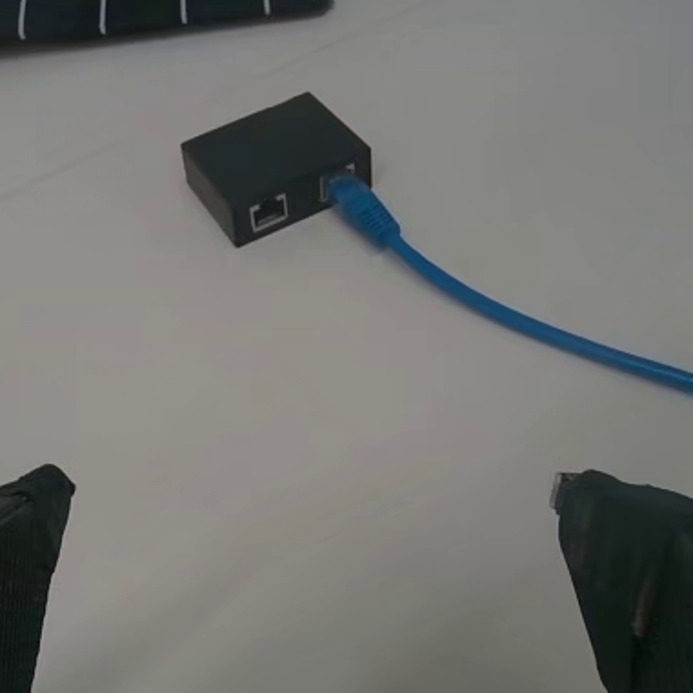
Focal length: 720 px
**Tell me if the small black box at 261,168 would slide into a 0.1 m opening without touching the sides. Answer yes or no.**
yes

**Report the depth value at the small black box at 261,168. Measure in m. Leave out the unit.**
0.243

